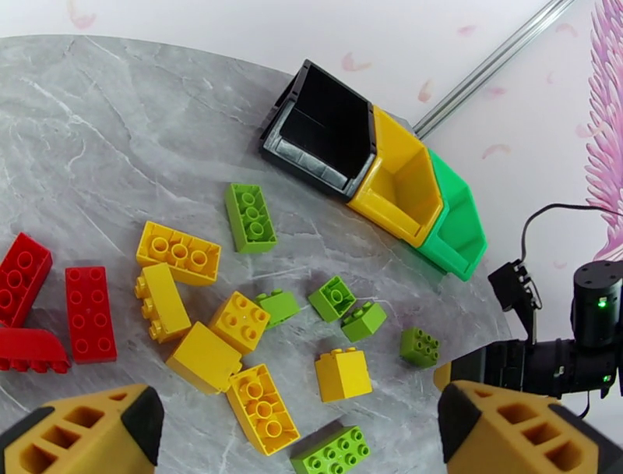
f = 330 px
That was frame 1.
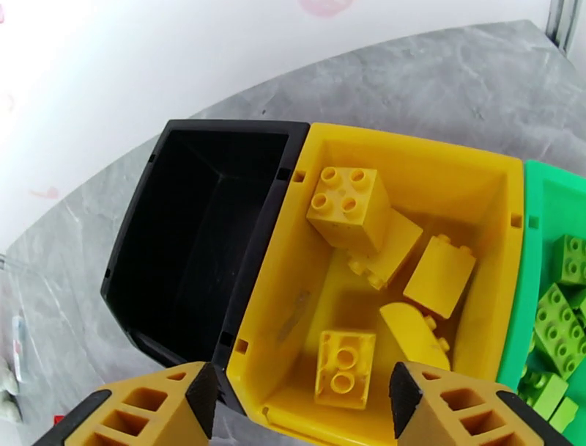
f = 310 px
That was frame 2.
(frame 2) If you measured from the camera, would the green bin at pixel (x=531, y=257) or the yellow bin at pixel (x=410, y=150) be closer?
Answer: green bin
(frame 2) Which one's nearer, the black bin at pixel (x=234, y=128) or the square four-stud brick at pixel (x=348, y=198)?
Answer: square four-stud brick
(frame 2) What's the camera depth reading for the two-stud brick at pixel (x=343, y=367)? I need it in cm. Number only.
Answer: 15.9
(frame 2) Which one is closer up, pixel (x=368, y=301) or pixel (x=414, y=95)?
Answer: pixel (x=368, y=301)
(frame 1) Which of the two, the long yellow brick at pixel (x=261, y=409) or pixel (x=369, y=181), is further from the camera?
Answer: pixel (x=369, y=181)
